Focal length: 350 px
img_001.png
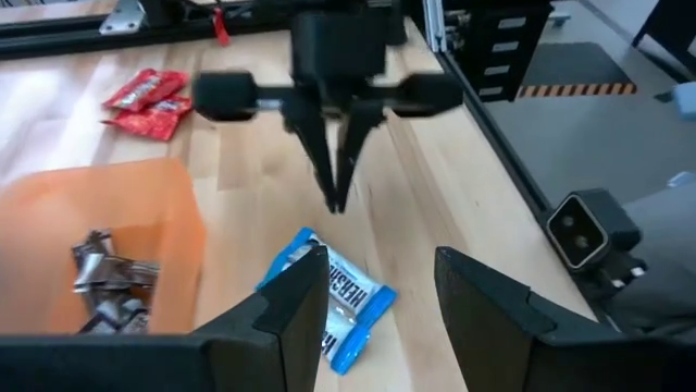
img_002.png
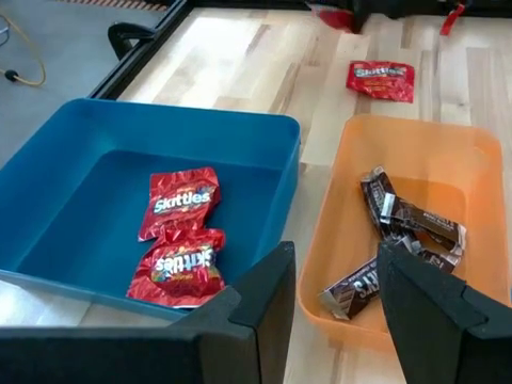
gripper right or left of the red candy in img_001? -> right
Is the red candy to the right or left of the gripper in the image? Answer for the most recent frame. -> right
